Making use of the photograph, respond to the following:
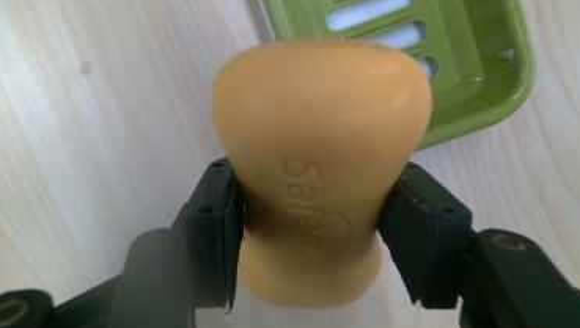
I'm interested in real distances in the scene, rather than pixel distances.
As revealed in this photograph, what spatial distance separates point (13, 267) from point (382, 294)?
0.654 feet

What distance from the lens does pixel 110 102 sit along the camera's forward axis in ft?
0.552

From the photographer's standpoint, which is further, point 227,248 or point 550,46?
point 550,46

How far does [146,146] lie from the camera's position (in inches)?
6.75

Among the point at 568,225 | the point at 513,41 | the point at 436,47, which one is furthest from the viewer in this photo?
the point at 568,225

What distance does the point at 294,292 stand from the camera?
0.097 m

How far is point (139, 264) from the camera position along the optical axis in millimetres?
61

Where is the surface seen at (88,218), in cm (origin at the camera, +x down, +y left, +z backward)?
(2.9, 10.6, -17.6)

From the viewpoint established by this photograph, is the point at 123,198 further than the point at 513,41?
Yes

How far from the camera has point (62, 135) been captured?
6.68 inches

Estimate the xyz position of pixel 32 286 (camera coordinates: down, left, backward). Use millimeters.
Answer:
(67, 140, -181)

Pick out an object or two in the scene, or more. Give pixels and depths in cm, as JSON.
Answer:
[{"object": "green slotted soap dish", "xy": [450, 44], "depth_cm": 15.8}]

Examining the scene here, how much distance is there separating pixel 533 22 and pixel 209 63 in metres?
0.159

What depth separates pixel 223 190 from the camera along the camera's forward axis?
8.0 centimetres

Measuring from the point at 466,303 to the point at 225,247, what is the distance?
0.051m

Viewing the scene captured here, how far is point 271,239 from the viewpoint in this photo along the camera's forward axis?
0.292 ft

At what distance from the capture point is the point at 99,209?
0.175m

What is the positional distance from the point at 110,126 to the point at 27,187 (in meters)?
0.056
